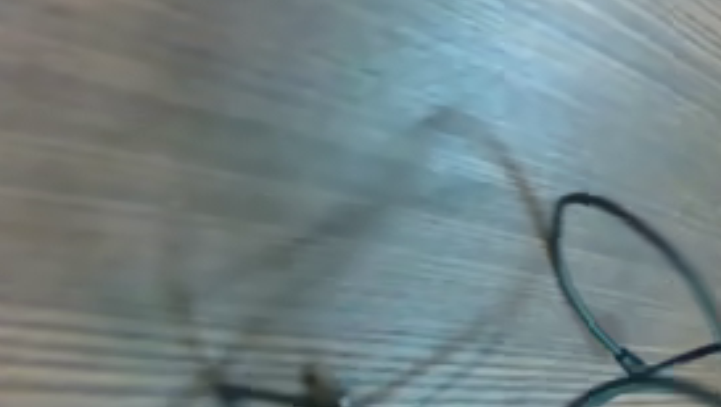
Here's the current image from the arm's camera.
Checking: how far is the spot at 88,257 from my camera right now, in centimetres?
21.4cm
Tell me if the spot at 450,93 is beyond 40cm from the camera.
no
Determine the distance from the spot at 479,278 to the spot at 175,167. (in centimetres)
11.3cm
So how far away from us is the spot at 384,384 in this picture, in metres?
0.285m
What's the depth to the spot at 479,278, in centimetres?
28.4cm
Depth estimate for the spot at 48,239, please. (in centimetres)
20.8cm
